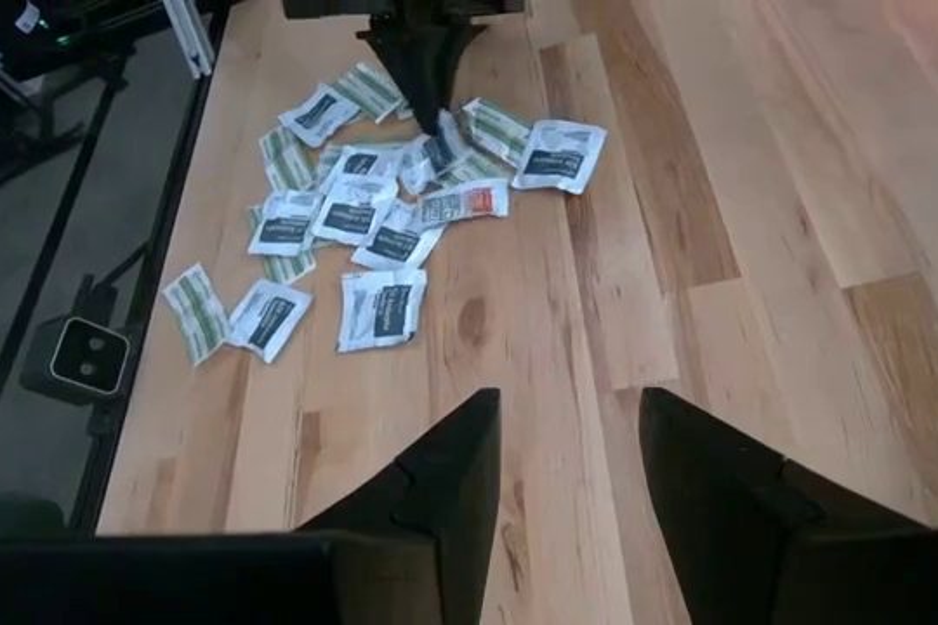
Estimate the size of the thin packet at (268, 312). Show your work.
Actual span: about 4.7 cm
Edges: (247, 347), (285, 287)
Span in pixels = sqrt((285 - 247)^2 + (347 - 287)^2) = 71 px
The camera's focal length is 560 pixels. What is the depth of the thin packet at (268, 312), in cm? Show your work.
Distance from the camera = focal length * actual span / span in pixels = 560 * 4.7 / 71 = 37.1 cm
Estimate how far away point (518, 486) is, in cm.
28.3
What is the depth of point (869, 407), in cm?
25.7
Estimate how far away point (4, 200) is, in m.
2.166
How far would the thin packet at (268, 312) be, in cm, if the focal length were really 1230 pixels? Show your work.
Distance from the camera = focal length * actual span / span in pixels = 1230 * 4.7 / 71 = 81.4 cm
